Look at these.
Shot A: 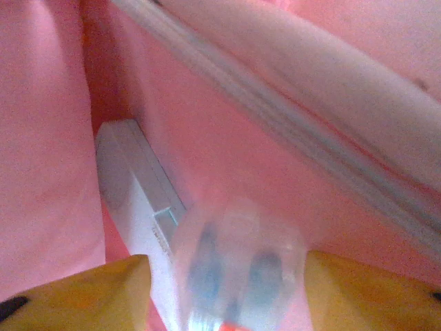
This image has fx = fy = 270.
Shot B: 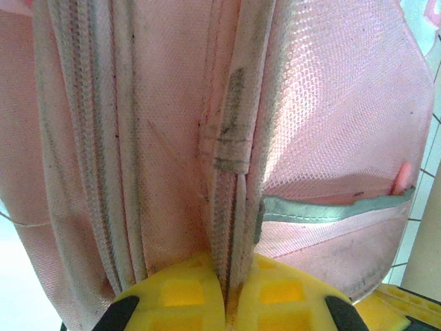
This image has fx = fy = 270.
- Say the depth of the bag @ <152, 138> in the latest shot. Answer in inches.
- 3.5 in
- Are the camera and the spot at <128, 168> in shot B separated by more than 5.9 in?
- no
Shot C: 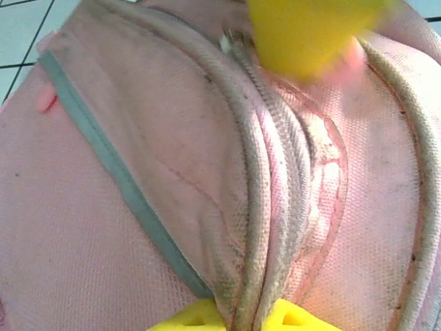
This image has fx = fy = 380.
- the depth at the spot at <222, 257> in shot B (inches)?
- 3.3 in
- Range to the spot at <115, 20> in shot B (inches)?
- 3.0 in
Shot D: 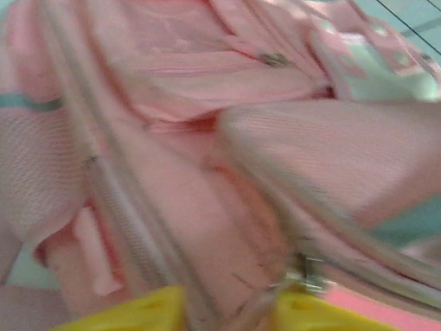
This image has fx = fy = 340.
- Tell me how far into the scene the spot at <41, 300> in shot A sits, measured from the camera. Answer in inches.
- 2.5 in
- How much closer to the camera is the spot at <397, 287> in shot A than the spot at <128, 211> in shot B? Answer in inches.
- 0.9 in
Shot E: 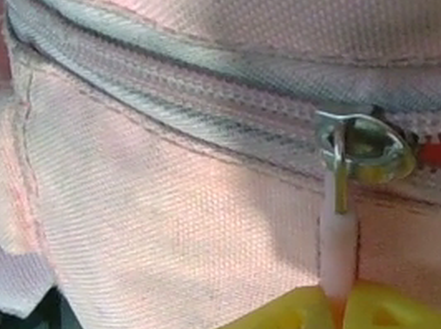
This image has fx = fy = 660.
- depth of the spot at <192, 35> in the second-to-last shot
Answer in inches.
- 9.0 in
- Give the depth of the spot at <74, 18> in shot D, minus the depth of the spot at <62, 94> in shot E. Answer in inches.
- 3.7 in
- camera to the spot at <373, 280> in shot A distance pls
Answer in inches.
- 2.7 in
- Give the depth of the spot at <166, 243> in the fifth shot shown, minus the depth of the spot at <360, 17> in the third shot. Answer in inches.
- 1.0 in
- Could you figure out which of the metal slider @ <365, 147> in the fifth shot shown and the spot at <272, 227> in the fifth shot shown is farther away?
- the spot at <272, 227> in the fifth shot shown
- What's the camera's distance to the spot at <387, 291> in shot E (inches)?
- 3.4 in
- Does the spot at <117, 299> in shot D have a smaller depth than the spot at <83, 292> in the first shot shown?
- no
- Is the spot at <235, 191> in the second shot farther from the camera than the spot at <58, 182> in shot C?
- no
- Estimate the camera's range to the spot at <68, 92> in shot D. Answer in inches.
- 6.5 in
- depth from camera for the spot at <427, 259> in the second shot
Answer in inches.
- 24.4 in
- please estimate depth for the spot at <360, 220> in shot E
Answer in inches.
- 3.2 in
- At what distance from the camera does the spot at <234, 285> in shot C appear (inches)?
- 3.1 in
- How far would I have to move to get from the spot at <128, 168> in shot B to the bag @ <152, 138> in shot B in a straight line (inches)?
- 0.5 in
